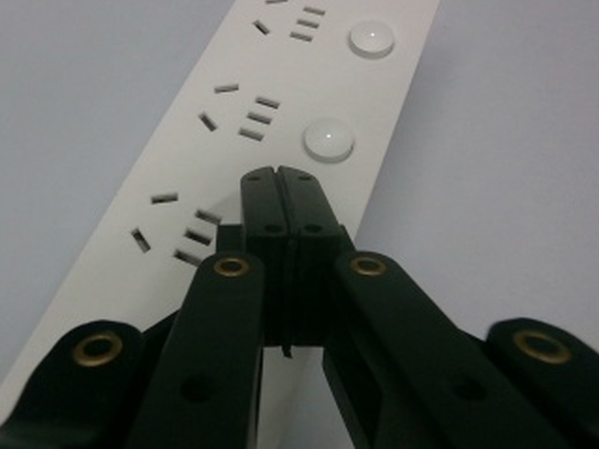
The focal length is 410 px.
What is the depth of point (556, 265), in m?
0.13
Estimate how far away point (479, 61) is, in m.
0.17
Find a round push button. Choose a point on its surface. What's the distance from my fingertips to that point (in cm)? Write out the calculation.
Where the fingertips would meet: at (266, 206), depth ~ 10.8 cm
Round push button: at (329, 139), depth ~ 12.3 cm
Ahead = object depth - fingertip depth = 12.3 - 10.8 = 1.5 cm
Right of the fingertips ~ 2.0 cm
Down from the fingertips ~ -2.1 cm
Straight-line distance = sqrt(ahead**2 + right**2 + down**2) = sqrt(1.5**2 + 2.0**2 + (-2.1)**2) = 3.3 cm
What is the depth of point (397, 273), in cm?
7.4
